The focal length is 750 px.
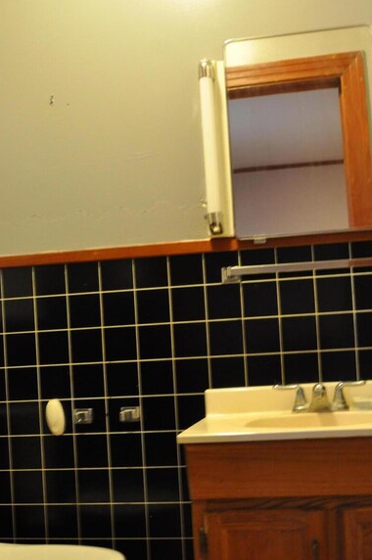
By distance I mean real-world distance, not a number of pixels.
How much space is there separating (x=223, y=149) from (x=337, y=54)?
45cm

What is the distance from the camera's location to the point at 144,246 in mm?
2431

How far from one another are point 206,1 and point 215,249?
2.61ft

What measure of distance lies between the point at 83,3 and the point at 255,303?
1145 millimetres

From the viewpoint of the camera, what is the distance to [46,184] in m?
2.52

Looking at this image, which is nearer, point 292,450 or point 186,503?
point 292,450

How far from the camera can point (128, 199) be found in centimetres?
247

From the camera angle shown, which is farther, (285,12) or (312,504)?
(285,12)

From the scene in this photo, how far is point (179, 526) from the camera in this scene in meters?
2.33

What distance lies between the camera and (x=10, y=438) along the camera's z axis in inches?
96.0

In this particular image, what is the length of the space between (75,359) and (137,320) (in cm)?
24

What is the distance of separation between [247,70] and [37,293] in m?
0.98

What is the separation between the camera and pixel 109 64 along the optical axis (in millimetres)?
2523

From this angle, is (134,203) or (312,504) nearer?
(312,504)

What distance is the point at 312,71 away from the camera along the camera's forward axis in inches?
94.6

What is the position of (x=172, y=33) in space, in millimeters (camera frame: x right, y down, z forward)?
(-44, -789, 2494)

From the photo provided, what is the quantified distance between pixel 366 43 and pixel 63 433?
1542mm

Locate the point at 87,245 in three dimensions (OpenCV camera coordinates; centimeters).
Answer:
(-32, -11, 247)

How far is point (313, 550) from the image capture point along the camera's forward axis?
5.95 ft

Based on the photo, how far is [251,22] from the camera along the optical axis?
246 centimetres

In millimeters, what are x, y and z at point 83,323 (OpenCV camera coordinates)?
(-333, 142, 2439)
